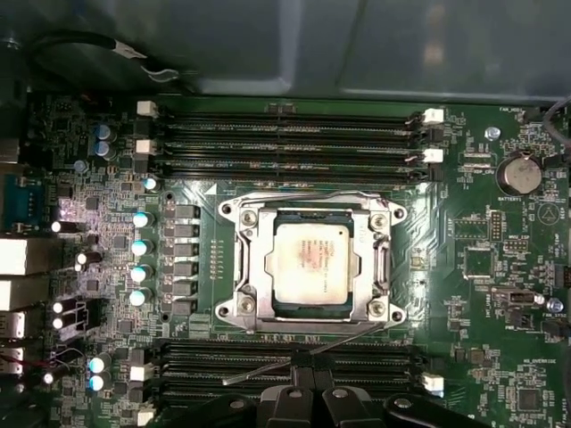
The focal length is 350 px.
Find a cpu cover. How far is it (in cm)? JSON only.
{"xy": [252, 268], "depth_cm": 18.8}
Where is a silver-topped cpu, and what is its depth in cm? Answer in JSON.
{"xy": [310, 260], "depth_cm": 18.5}
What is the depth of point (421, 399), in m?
0.101
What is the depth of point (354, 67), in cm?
16.3
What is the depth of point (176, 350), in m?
0.187
